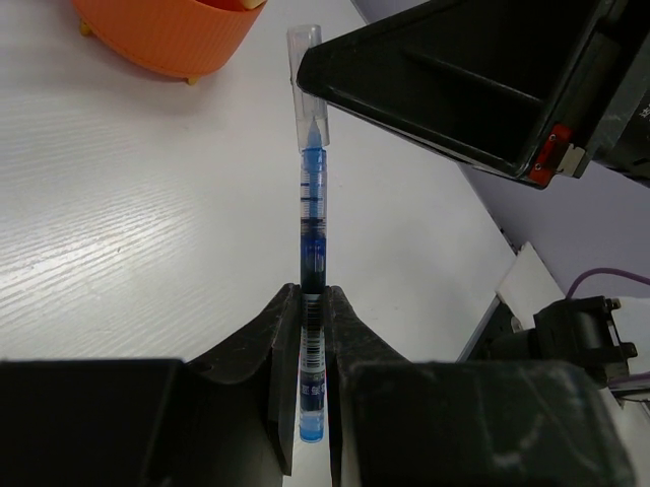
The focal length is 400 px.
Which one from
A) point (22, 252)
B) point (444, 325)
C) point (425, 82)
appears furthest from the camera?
point (444, 325)

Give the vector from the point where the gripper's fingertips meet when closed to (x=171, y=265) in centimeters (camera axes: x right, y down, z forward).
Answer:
(-11.0, -0.4, 14.3)

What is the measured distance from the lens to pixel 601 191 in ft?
1.978

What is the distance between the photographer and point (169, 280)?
28.7 centimetres

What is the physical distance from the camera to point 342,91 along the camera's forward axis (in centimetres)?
12.8

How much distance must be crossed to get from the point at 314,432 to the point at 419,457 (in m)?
0.124

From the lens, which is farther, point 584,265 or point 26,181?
point 584,265

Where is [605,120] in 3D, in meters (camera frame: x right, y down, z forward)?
(0.088, -0.041, 0.124)

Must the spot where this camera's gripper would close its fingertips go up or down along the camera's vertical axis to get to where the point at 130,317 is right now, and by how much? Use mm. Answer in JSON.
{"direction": "down", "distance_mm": 29}

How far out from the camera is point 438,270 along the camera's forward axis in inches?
19.82

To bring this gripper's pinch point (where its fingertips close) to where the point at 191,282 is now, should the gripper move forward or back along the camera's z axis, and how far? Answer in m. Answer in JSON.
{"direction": "forward", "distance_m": 0.147}

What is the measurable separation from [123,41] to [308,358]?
299 mm

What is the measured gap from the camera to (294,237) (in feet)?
1.234

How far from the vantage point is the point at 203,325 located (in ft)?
0.949

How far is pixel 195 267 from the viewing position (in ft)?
0.993

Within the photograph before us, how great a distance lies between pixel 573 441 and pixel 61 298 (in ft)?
0.915

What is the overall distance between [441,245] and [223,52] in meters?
0.347

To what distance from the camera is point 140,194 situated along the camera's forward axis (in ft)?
0.978

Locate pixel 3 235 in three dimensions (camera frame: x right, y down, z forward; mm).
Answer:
(-194, -8, 235)

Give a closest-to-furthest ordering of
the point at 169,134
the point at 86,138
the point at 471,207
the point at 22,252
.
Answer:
the point at 22,252 → the point at 86,138 → the point at 169,134 → the point at 471,207

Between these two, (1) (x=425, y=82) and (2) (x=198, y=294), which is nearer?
(1) (x=425, y=82)

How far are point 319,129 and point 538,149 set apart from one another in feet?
0.242

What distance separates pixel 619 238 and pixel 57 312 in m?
0.728

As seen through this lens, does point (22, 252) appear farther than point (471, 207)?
No

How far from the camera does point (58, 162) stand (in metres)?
0.270

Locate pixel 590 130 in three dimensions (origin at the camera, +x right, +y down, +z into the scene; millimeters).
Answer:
(84, -38, 126)

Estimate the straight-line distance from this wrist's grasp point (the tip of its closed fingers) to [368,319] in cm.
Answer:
25.5
